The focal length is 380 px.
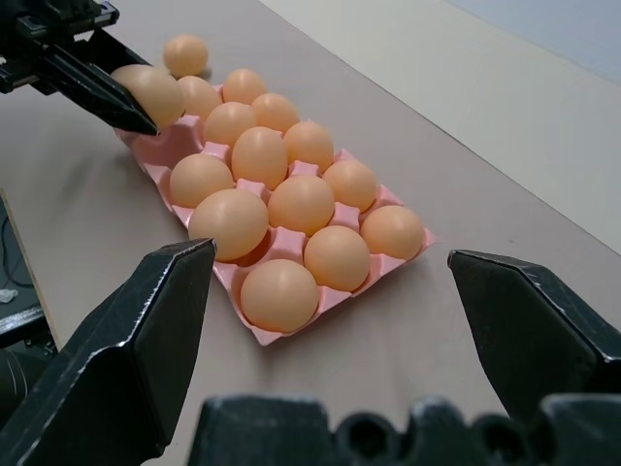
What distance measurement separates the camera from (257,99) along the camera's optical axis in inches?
12.35

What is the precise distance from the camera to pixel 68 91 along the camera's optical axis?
23.9 cm

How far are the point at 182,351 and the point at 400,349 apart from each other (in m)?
0.174

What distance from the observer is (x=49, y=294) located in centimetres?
21.9

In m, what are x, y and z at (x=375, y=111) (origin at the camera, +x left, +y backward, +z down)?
(-0.077, -0.416, -0.132)

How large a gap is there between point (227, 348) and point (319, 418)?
17.5cm

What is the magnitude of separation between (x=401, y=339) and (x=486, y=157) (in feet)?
0.779

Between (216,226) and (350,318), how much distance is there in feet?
0.322

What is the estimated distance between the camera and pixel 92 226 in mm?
258

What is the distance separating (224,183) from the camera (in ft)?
0.804

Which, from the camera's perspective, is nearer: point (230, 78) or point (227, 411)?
point (227, 411)

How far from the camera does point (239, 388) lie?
0.197 meters

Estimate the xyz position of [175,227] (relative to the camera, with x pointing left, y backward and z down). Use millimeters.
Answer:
(91, -269, -3)

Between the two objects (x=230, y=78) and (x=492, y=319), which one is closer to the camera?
(x=492, y=319)

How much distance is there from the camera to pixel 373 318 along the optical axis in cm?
23.7

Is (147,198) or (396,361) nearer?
(396,361)

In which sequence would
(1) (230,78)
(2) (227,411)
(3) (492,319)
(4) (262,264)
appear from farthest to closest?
(1) (230,78) → (4) (262,264) → (3) (492,319) → (2) (227,411)

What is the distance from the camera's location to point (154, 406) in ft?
0.205

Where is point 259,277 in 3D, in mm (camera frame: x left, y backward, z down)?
(24, -203, 24)

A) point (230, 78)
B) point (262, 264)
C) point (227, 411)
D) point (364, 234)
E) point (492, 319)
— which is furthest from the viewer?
point (230, 78)

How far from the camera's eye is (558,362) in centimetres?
6.4

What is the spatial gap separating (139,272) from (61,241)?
21.8 cm
